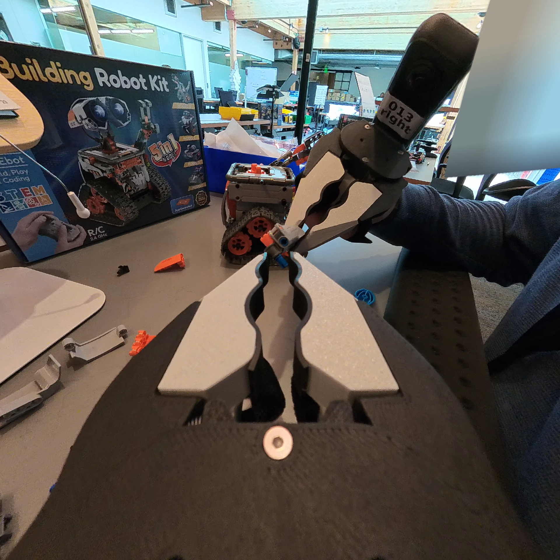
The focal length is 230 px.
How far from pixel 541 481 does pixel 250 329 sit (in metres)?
0.222

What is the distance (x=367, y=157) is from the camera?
216mm

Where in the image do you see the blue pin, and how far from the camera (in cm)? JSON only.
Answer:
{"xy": [280, 260], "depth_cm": 17.2}

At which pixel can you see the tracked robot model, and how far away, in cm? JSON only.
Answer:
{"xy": [257, 218], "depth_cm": 32.9}

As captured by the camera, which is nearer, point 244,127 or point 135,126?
point 135,126

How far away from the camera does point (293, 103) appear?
14.390ft

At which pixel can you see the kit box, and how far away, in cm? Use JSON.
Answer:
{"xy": [100, 151], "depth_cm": 33.0}

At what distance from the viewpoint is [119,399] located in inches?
2.40

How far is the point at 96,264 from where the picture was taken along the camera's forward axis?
0.327 metres

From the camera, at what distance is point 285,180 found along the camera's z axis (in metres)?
0.318

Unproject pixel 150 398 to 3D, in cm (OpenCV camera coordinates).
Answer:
(-3.4, 3.1, 6.1)

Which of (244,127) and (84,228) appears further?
(244,127)

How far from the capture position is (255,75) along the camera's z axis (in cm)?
404.9

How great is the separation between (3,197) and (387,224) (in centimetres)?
46.8

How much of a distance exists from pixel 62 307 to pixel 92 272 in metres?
0.070

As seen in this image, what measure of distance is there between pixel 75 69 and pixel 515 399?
57.7cm

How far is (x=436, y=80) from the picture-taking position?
0.166 meters

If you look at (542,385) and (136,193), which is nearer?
(542,385)

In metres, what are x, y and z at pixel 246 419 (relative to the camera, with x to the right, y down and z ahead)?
(-0.027, 0.110, 0.186)

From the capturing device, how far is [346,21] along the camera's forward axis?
4.988 meters
